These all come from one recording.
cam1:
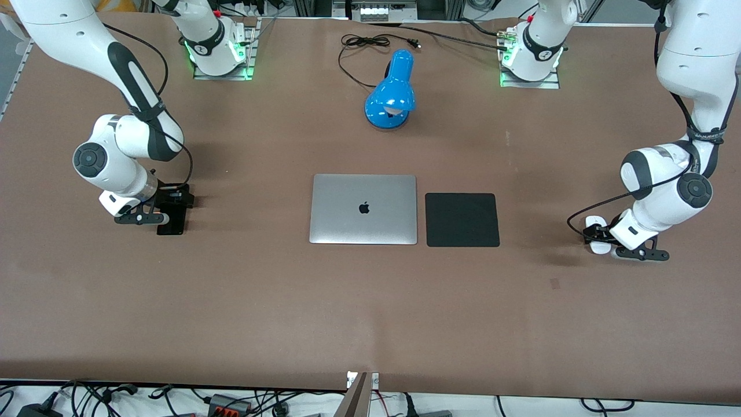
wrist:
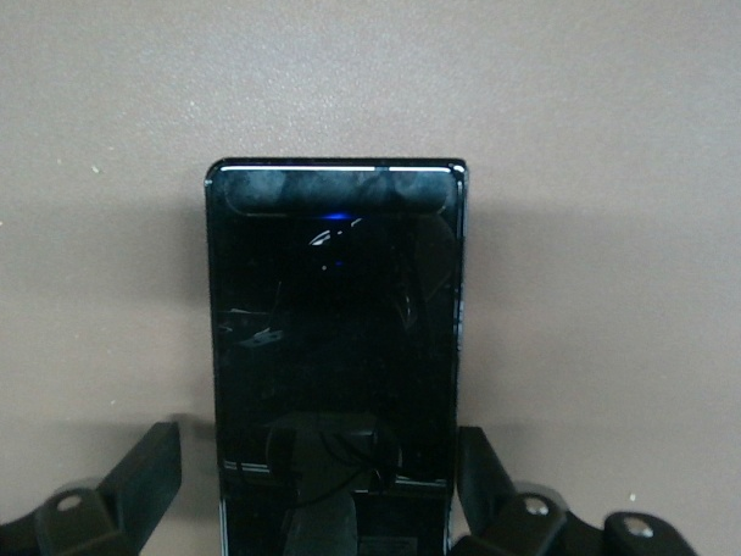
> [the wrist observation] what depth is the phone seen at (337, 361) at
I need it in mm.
127 mm.
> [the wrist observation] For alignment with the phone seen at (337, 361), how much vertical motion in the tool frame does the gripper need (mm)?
Up: 38 mm.
